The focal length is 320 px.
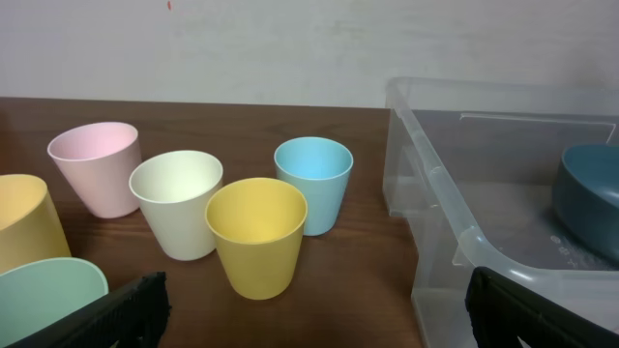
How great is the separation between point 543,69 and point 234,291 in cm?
65.5

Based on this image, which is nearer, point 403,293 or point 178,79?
point 403,293

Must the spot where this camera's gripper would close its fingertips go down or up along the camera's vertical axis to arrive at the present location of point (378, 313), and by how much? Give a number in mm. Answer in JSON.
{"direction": "down", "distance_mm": 84}

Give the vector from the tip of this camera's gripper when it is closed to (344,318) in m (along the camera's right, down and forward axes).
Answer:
(0.028, 0.085, 0.164)

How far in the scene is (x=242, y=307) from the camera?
26.3cm

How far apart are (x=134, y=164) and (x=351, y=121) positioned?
362 mm

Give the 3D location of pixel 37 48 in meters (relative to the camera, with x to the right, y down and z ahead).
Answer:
(-0.470, -0.216, 0.532)

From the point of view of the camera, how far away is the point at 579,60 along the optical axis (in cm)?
57.1

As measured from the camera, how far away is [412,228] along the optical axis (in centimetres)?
34.4

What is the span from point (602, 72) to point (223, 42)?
2.295 feet

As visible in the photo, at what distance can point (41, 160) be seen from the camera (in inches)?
16.54

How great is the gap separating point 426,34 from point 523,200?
1.046ft

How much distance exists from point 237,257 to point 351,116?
0.414m

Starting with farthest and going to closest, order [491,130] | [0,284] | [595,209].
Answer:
1. [491,130]
2. [595,209]
3. [0,284]

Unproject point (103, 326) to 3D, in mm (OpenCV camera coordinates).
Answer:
(-45, 33, 67)

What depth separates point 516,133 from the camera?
0.376 metres

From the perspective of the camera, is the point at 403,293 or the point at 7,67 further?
the point at 7,67

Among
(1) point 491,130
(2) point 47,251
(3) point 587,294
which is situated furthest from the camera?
(1) point 491,130

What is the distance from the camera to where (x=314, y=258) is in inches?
12.19

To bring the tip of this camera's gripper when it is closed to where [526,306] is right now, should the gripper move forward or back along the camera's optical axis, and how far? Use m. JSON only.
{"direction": "back", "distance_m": 0.026}

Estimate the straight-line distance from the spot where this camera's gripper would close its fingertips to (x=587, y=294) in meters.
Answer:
0.128

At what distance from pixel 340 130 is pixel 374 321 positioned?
1.109 ft

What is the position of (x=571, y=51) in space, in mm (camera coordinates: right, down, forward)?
(469, -223, 561)

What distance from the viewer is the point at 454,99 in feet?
1.146

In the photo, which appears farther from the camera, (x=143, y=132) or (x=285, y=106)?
(x=285, y=106)

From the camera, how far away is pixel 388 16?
52.0 centimetres

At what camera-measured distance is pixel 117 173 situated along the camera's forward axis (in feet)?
0.990
